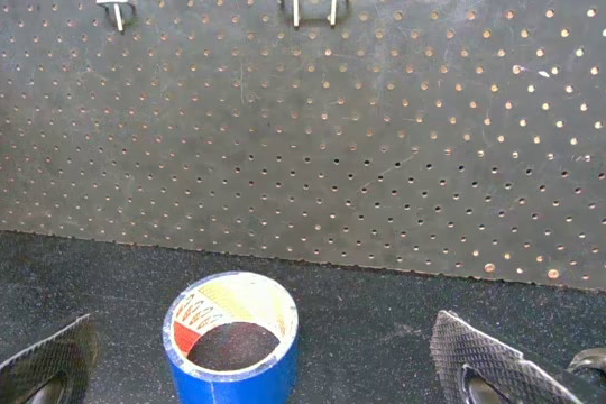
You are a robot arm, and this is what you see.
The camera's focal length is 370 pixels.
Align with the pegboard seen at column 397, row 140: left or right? Right.
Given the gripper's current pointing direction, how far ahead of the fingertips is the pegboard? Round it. Approximately 9 inches.
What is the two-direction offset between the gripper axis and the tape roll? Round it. Left: 1 inch, down: 6 inches.
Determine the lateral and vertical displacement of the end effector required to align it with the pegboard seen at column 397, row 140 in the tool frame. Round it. You'd move 4 inches right and 1 inch down.
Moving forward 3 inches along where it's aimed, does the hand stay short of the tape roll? Yes.
